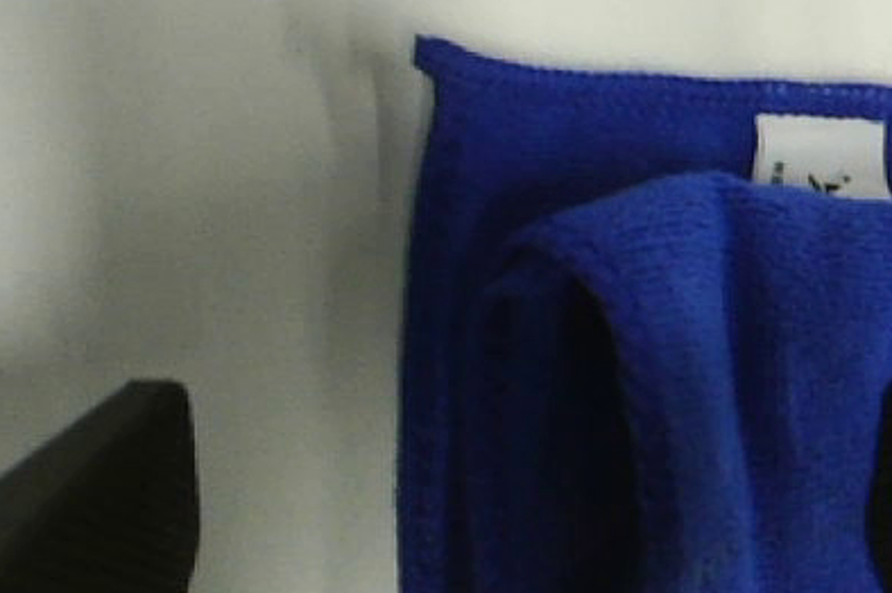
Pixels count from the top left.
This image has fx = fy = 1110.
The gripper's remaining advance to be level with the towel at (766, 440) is 1 in.
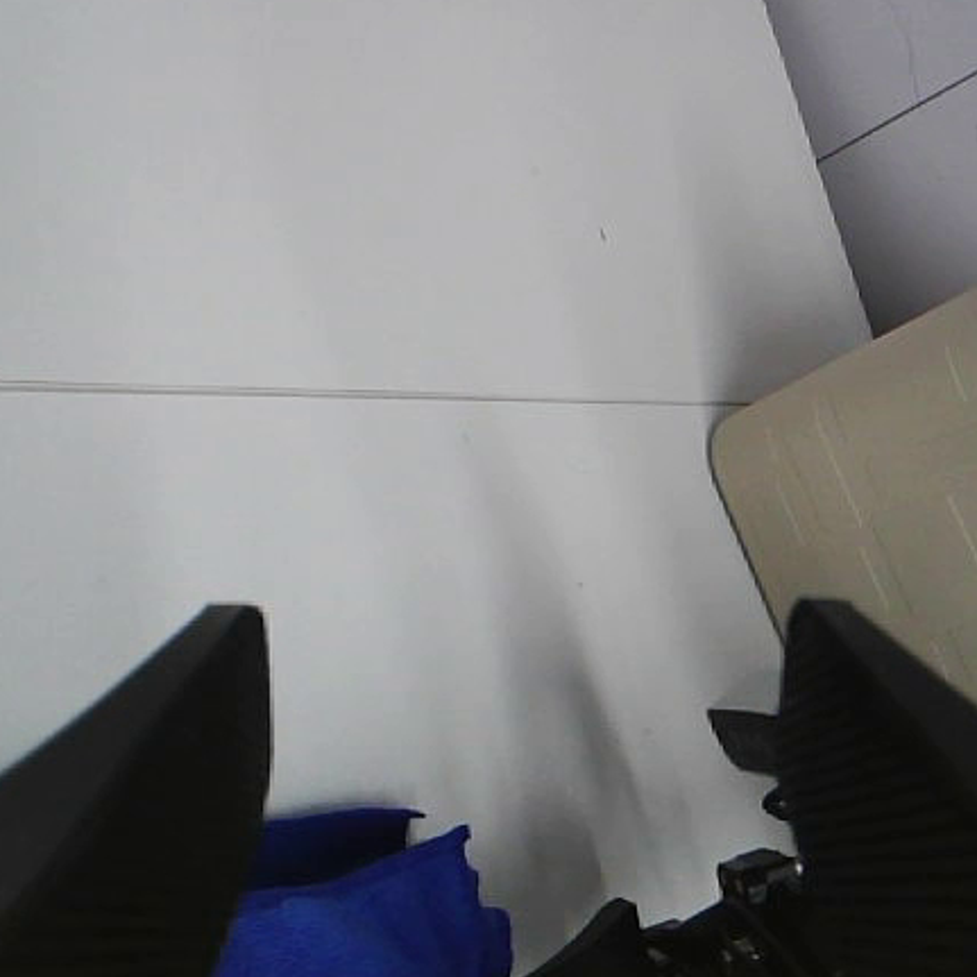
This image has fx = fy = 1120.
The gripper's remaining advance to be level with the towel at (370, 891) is 6 in.
